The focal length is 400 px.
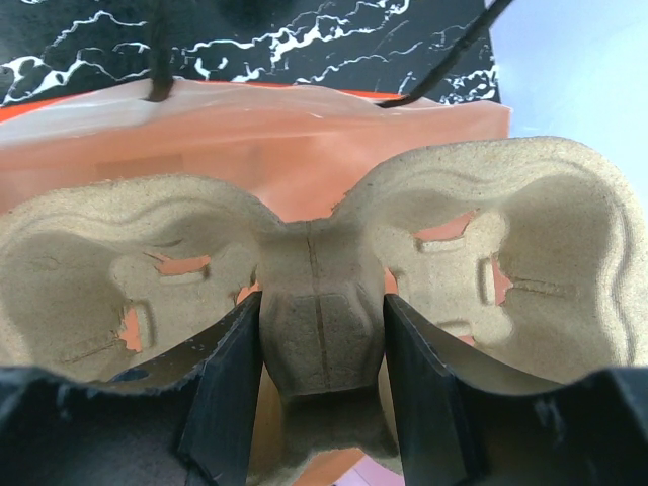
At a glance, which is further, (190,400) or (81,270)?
(81,270)

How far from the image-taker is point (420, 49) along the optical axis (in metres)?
0.470

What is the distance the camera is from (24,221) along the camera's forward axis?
4.31 inches

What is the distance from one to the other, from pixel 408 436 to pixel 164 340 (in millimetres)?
101

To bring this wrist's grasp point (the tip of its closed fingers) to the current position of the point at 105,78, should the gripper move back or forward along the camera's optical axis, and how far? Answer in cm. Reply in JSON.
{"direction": "forward", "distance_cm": 15.8}

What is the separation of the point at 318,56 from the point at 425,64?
0.153m

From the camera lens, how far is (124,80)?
314 millimetres

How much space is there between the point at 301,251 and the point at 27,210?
7.7 centimetres

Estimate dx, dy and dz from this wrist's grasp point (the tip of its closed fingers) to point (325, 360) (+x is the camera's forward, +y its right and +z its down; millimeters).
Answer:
(-33, 1, 14)

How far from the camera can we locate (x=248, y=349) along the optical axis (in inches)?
4.43

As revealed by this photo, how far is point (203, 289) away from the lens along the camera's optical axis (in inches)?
5.98

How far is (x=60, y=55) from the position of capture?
290 millimetres

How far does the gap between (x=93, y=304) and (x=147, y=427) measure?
0.110m

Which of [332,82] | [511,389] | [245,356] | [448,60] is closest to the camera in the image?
[511,389]

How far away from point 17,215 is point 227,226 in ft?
0.187

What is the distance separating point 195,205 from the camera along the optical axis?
0.363 feet

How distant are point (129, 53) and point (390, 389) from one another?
32.7 cm

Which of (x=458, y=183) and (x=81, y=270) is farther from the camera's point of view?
(x=81, y=270)

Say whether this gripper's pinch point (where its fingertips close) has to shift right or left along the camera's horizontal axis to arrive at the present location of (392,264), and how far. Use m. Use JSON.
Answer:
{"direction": "right", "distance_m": 0.027}

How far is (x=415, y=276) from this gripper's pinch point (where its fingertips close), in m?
0.039

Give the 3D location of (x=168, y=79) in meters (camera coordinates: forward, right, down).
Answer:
(0.331, -0.134, -0.141)

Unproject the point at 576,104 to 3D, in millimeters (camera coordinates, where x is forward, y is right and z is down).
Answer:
(486, 308, -176)

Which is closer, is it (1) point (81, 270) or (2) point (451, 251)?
(1) point (81, 270)

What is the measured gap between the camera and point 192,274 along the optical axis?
0.151 m

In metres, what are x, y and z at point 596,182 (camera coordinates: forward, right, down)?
(0.119, 0.082, -0.020)

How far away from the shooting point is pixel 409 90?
1.546 feet

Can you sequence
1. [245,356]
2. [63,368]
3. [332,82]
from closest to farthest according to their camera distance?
[245,356], [63,368], [332,82]
